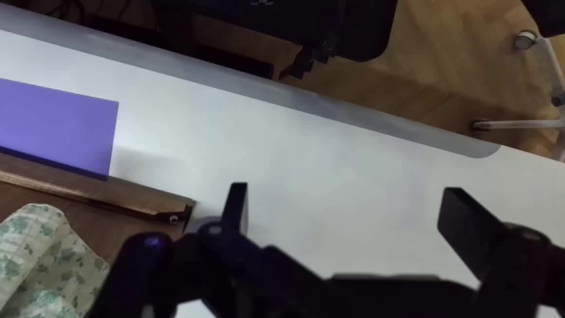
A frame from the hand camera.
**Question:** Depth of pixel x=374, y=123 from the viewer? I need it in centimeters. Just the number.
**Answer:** 57.7

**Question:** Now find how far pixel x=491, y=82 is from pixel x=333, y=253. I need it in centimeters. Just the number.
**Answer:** 123.6

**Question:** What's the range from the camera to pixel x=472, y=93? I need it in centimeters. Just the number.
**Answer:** 142.8

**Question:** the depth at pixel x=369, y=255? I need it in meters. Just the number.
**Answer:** 0.595

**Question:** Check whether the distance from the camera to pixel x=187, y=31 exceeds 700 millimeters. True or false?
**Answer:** true

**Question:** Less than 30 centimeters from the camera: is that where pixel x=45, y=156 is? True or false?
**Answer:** false

